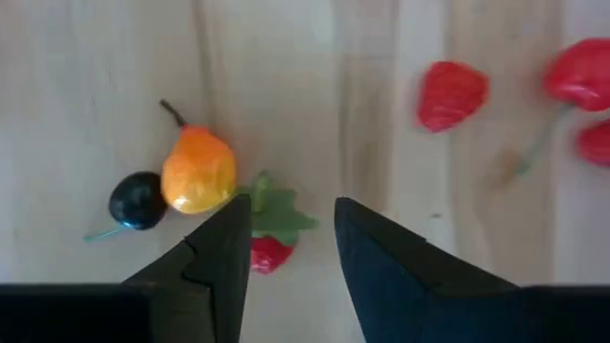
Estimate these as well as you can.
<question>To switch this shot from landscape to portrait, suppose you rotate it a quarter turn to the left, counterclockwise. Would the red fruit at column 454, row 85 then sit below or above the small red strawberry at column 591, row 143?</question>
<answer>Below.</answer>
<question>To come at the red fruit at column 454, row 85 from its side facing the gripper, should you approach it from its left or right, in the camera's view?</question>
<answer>Left.</answer>
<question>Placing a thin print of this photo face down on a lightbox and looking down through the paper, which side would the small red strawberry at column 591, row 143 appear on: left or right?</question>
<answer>Left.</answer>
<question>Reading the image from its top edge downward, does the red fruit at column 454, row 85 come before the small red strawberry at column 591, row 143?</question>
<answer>Yes.</answer>
